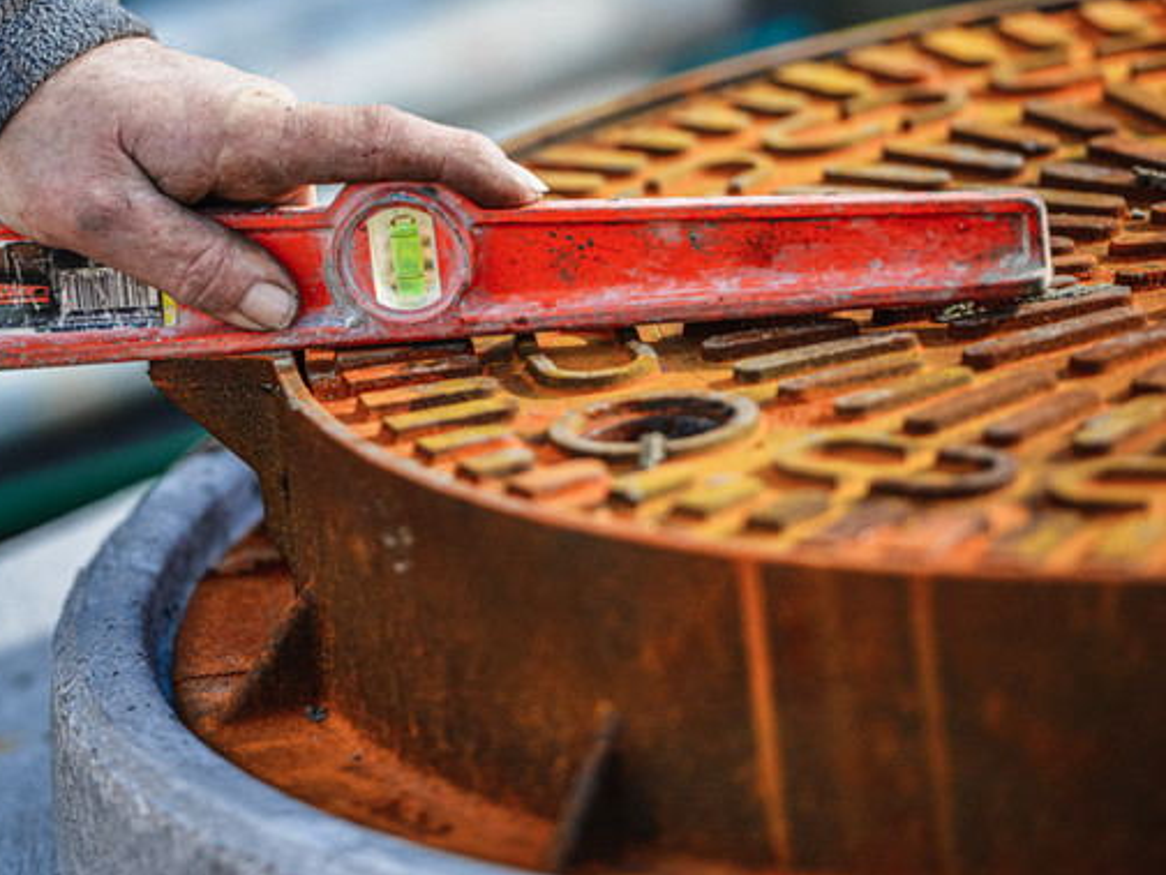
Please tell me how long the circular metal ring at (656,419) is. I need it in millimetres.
60 mm
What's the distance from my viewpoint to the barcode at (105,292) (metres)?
0.778 m
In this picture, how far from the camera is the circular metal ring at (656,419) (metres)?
0.728 m
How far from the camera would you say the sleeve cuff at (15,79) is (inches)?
30.9 in
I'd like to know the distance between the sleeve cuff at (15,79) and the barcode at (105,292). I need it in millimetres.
72 mm
